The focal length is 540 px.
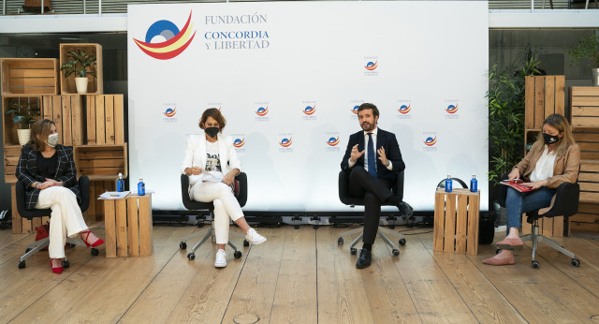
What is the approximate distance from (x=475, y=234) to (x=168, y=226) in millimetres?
3202

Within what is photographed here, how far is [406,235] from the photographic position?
5.43 metres

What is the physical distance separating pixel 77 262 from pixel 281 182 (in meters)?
2.29

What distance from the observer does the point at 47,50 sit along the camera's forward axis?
243 inches

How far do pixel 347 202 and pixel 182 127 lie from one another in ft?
7.14

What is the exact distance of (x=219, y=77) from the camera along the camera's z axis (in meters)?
5.89

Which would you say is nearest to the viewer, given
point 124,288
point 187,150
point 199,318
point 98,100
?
point 199,318

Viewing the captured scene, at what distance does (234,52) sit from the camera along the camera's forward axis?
5.86 metres

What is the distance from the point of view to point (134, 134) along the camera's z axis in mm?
5957

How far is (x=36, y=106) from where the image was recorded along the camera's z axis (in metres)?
5.99

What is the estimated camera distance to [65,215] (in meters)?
4.33

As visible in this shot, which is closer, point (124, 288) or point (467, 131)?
point (124, 288)

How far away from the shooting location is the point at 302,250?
189 inches

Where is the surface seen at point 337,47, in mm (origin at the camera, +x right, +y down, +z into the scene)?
(408, -1233, 5809)

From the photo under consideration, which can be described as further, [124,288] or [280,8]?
[280,8]

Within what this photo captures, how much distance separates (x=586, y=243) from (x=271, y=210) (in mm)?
3132

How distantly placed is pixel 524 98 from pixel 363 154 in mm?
1946

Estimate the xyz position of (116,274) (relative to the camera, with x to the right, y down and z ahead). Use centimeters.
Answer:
(-137, 85, 405)

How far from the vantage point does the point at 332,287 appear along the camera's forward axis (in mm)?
3729

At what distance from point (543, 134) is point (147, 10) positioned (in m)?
4.20

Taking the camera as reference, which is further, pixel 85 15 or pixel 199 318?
pixel 85 15

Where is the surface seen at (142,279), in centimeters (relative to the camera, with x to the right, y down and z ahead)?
(-114, 86, 393)

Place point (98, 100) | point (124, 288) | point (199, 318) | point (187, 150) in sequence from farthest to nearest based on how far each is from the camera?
point (98, 100) → point (187, 150) → point (124, 288) → point (199, 318)
